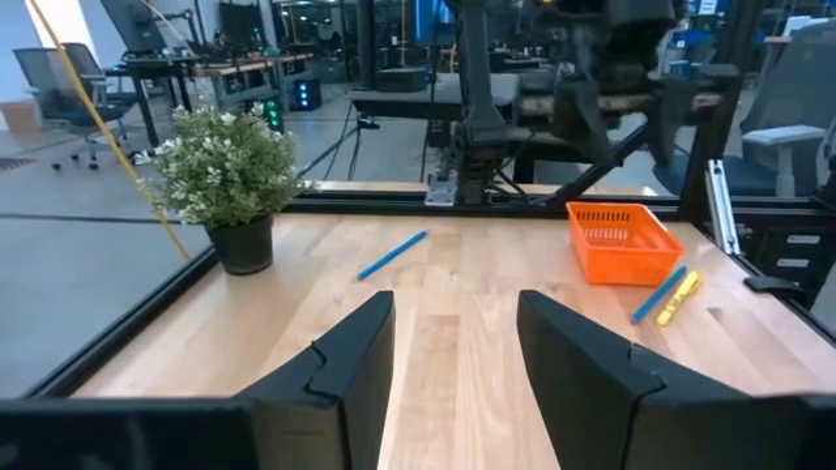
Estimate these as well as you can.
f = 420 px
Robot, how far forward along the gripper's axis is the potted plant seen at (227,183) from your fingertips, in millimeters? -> 369 mm
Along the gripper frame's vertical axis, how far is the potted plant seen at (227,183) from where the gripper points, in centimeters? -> down: 4.7 cm
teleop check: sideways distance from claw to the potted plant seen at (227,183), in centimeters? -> left: 22.9 cm
